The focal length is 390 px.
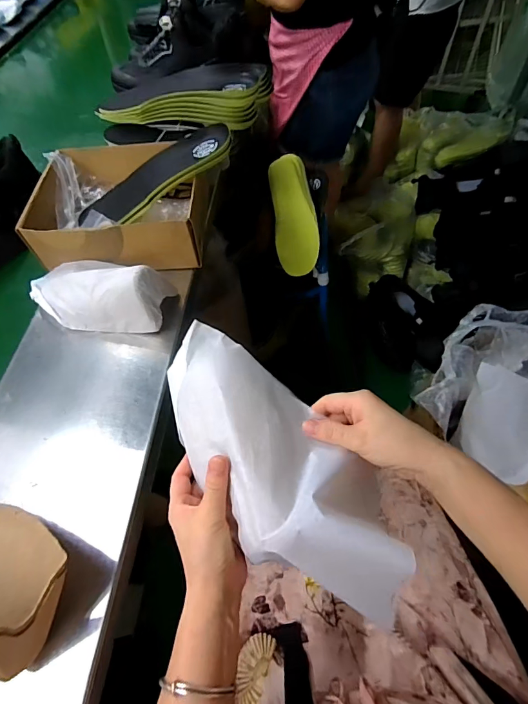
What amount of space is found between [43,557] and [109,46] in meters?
2.131

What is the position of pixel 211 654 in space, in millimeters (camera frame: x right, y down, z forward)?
(-43, 241, 324)

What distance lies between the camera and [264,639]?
1.686 feet

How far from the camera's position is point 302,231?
2.978 feet

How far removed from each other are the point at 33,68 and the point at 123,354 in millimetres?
1344

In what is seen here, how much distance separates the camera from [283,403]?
1.309 ft

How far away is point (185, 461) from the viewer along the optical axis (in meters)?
0.418

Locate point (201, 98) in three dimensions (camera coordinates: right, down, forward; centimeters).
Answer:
(-11.0, -44.6, 66.1)

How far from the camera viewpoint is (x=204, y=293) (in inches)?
31.52

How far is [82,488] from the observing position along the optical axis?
469 mm

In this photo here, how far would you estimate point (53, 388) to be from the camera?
53.0 cm

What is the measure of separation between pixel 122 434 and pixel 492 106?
1915 mm

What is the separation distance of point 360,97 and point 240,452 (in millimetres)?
1024

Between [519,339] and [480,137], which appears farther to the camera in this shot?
[480,137]

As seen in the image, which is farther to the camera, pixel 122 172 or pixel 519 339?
pixel 519 339

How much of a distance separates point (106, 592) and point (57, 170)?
0.630m

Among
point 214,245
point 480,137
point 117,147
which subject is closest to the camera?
point 117,147

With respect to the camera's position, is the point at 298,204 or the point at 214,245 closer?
the point at 214,245

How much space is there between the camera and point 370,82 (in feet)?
3.350

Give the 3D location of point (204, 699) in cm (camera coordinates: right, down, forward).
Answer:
(-4.7, 26.8, 31.5)

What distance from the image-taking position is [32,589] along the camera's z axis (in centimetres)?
37.6

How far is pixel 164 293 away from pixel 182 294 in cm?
5.0

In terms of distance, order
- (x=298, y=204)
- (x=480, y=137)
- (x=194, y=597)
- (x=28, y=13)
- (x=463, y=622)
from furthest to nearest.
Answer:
1. (x=480, y=137)
2. (x=28, y=13)
3. (x=298, y=204)
4. (x=463, y=622)
5. (x=194, y=597)
